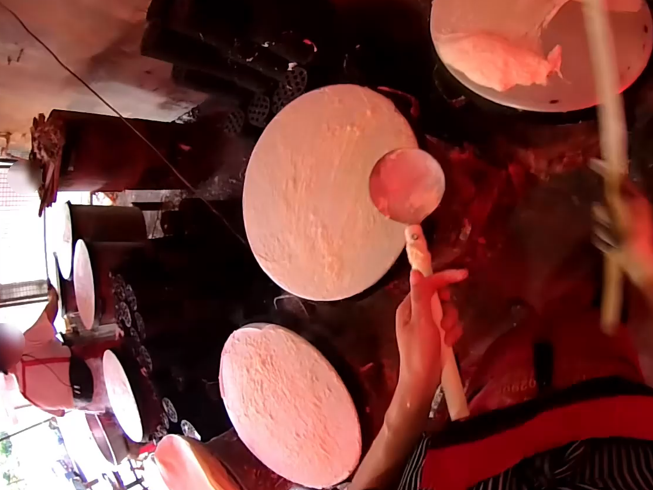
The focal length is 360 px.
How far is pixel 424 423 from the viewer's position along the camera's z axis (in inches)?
13.82

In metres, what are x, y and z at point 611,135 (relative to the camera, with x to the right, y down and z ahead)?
(0.342, -0.143, 0.329)

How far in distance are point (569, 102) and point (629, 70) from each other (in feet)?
0.386

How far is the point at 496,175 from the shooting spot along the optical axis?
3.130ft

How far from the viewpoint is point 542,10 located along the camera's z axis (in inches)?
16.05

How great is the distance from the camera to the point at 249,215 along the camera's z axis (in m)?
0.722

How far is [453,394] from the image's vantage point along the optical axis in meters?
0.331

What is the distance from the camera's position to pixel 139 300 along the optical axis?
4.570 feet

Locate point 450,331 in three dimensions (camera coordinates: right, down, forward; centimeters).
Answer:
(13.1, 9.4, 36.5)

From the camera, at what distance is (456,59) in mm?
487

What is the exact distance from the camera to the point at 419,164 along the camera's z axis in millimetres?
436

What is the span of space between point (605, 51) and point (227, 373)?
0.939m

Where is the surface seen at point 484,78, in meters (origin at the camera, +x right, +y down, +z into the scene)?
(0.222, -0.255, 0.462)

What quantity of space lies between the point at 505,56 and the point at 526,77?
0.044 meters

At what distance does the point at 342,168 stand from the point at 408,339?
1.100ft

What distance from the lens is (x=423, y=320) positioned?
0.346 meters

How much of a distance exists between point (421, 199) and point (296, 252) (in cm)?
27.1

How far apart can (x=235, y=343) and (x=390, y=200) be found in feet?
1.657
